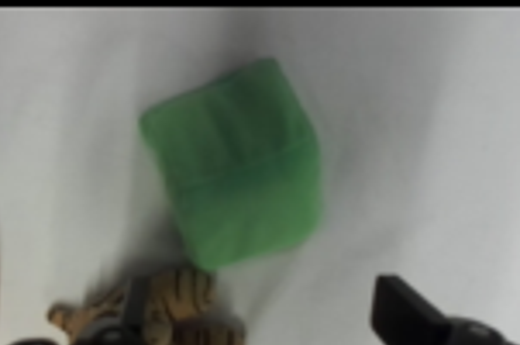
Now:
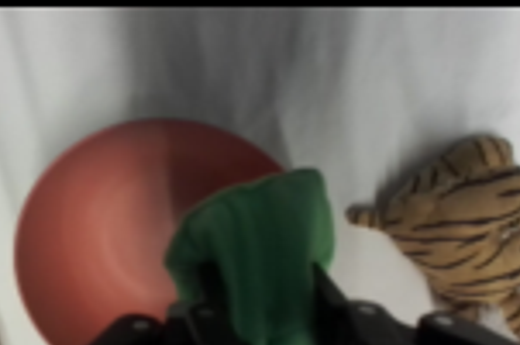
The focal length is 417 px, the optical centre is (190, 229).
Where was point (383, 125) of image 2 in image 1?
[104, 226]
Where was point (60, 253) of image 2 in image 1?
out of view
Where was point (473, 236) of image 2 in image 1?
out of view
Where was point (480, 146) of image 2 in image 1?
[181, 277]
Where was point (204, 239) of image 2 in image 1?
moved
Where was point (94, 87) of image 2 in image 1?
out of view
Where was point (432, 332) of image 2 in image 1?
on the gripper
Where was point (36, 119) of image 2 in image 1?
out of view
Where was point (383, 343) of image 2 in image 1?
on the gripper
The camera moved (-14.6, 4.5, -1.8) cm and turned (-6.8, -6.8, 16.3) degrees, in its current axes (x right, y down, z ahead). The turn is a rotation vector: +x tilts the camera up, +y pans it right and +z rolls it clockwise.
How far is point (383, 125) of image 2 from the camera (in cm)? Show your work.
Same point in image 1: (104, 226)
Lens distortion: small
Without the rotation = (104, 226) rotated by (6.8, 6.8, -16.3) degrees = (149, 194)
Parallax in x = 149 − 383 = -234 px
Pixels from centre = 149 − 190 = -41 px
Depth = (focal length × move right − pixels from centre × move ahead) / parallax = (417 × (-14.6) − (-41) × (-1.8)) / (-234) = (-6088.2 − 73.8) / (-234) = -6162 / (-234) = 26.3 cm
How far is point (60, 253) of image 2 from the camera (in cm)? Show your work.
Same point in image 1: out of view, so can't triangulate
Estimated depth ≈ 26.8 cm
